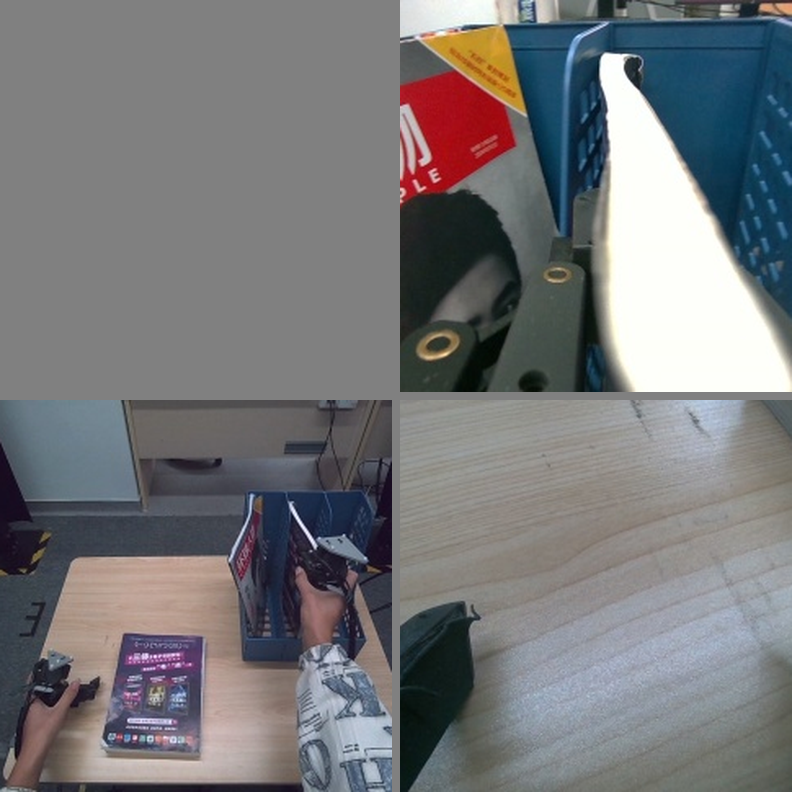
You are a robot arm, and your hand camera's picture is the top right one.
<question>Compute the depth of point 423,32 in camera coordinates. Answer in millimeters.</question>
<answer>That's 1297 mm.</answer>
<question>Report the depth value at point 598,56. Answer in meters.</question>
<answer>I'd say 0.163 m.</answer>
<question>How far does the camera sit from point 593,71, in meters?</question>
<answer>I'd estimate 0.154 m.</answer>
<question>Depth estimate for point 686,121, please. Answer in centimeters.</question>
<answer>Roughly 20.4 cm.</answer>
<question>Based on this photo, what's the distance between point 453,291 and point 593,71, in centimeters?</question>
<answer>Roughly 12.0 cm in a straight line.</answer>
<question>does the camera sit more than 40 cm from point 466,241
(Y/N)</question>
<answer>N</answer>
